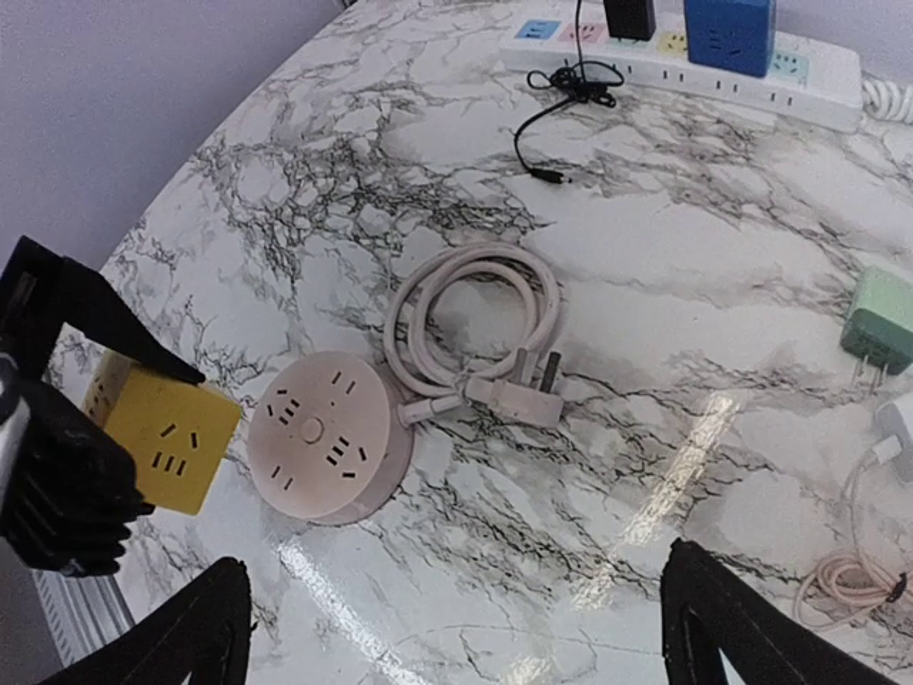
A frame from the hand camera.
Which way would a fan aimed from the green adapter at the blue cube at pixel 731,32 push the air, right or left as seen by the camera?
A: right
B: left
B
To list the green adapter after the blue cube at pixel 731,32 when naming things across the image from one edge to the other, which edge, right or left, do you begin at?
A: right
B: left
B
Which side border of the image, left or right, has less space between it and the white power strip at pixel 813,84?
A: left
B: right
B
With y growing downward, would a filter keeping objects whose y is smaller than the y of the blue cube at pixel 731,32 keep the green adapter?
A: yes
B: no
B
